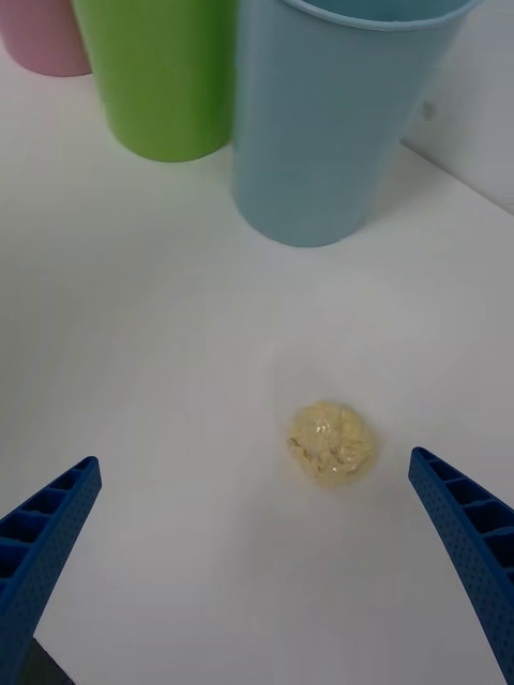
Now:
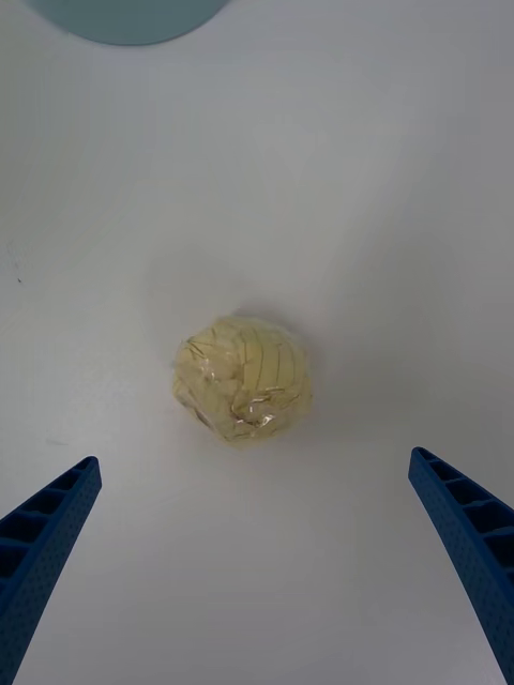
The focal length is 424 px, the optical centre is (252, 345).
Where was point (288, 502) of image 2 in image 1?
[342, 541]
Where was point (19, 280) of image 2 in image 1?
[199, 353]
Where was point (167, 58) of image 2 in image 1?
[310, 255]
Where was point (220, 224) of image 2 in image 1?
[325, 349]
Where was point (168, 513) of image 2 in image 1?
[258, 527]
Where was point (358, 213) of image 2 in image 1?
[410, 362]
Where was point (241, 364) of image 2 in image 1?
[341, 422]
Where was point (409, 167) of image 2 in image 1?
[444, 342]
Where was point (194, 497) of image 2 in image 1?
[278, 520]
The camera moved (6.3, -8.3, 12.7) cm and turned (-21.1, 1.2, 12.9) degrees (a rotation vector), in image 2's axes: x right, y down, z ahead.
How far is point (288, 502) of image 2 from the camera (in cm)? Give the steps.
Match in image 1: (342, 541)
Lens distortion: small
Without the rotation = (342, 541) rotated by (21.1, -1.2, -12.9) degrees = (347, 352)
Parallax in y = 352 − 502 = -150 px
Pixels from centre = 352 − 345 = 7 px
Depth = (focal length × move down − pixels from centre × move ahead) ÷ parallax = (424 × (-8.3) − 7 × 12.7) ÷ (-150) = (-3519.2 − 88.9) ÷ (-150) = -3608.1 ÷ (-150) = 24.1 cm
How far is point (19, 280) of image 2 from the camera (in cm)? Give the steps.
Match in image 1: (199, 353)
Lens distortion: small
Without the rotation = (199, 353) rotated by (21.1, -1.2, -12.9) degrees = (171, 206)
Parallax in x = 171 − 19 = 152 px
Pixels from centre = 171 − 252 = -81 px
Depth = (focal length × move right − pixels from centre × move ahead) ÷ parallax = (424 × 6.3 − (-81) × 12.7) ÷ 152 = (2671.2 − (-1028.7)) ÷ 152 = 3699.9 ÷ 152 = 24.3 cm
